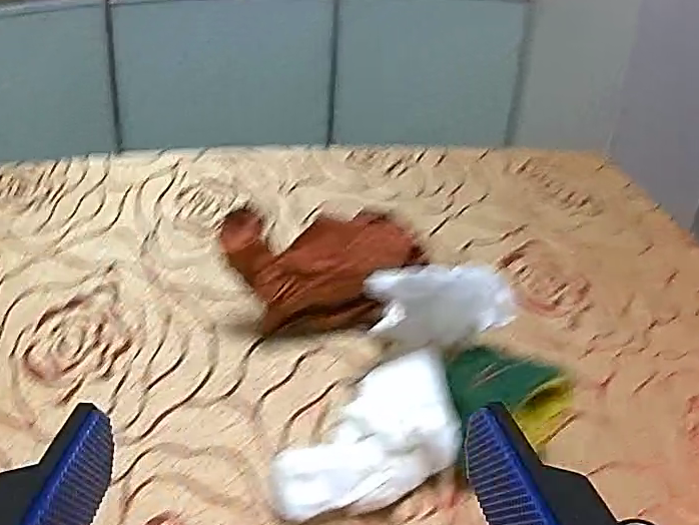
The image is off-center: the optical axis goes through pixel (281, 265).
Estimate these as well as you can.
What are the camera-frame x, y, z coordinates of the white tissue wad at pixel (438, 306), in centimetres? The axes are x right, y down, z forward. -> 6.1, 1.8, 24.2
